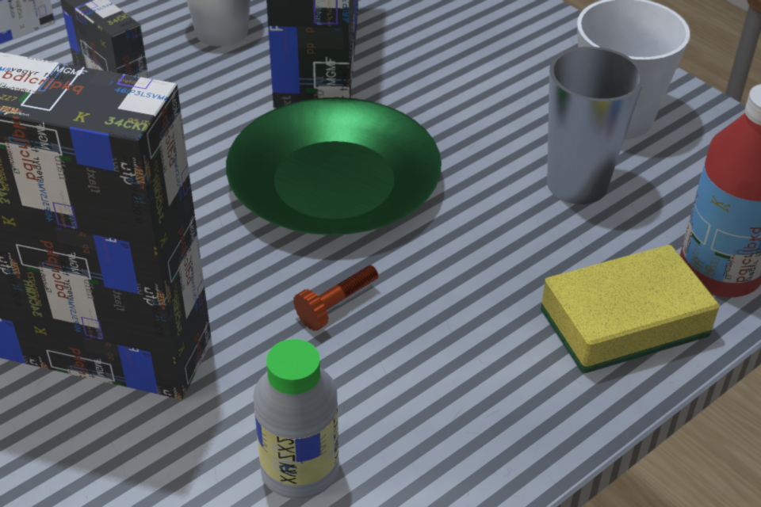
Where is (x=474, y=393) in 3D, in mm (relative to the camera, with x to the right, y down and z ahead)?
(62, 92, 757)

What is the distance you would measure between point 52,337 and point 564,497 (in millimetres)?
340

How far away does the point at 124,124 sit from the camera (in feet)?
2.00

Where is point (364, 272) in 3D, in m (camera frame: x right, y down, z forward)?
(-0.011, 0.013, 0.810)

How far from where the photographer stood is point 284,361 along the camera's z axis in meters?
0.64

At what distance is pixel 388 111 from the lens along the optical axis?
94.2 centimetres

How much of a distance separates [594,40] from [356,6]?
0.22 meters

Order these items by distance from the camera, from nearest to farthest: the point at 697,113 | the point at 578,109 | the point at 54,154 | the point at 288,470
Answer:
the point at 54,154 → the point at 288,470 → the point at 578,109 → the point at 697,113

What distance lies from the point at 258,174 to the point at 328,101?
98 millimetres

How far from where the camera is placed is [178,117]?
0.65 metres

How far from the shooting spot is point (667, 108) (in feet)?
3.23

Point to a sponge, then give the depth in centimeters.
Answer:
(628, 308), 77.0 centimeters

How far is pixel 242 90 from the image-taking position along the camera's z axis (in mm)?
995

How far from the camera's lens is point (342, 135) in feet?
3.09

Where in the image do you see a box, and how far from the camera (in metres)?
(104,37), 0.921 metres

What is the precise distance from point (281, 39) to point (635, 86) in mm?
285

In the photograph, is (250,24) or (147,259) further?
(250,24)

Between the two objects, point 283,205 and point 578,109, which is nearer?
point 578,109

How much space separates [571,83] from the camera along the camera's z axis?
0.87 metres
